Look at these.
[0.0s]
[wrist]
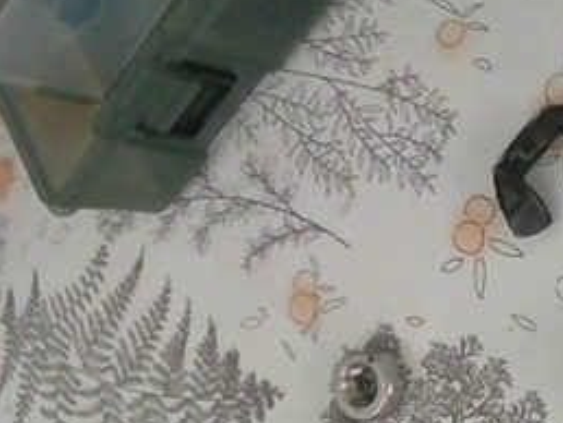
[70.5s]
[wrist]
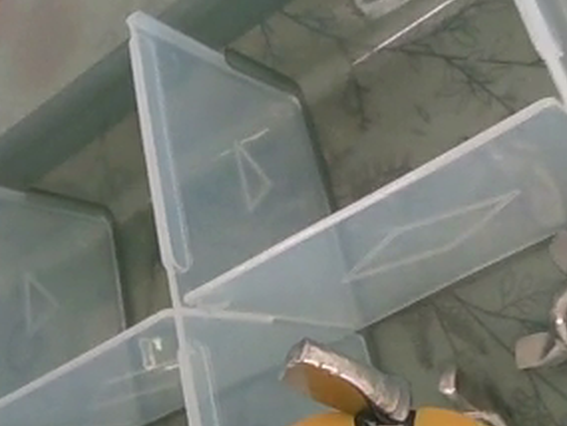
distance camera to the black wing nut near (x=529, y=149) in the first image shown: 21.1 centimetres
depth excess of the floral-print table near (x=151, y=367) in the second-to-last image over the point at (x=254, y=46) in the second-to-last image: 4.5 centimetres
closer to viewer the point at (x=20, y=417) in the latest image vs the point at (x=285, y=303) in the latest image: the point at (x=285, y=303) in the latest image
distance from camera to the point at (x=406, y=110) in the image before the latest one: 25.0 centimetres
